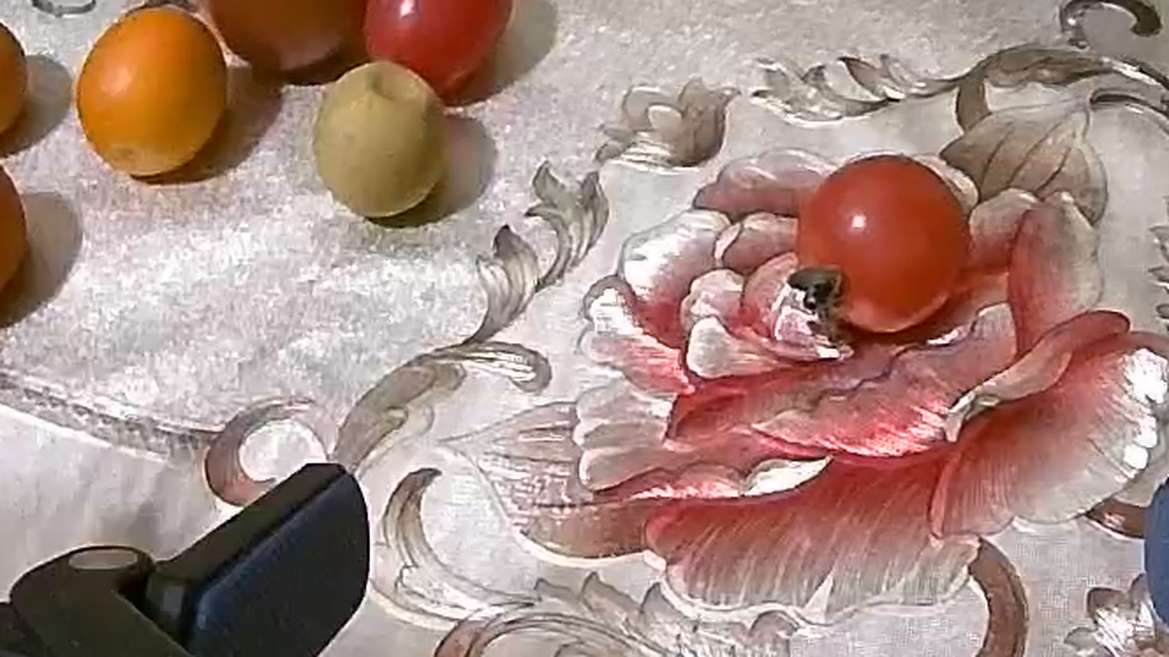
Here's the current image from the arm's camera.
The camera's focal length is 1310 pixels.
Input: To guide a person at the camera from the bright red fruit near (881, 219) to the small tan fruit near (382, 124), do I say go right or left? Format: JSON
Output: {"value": "left"}
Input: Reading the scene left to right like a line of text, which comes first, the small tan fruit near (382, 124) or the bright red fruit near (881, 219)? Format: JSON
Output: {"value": "the small tan fruit"}
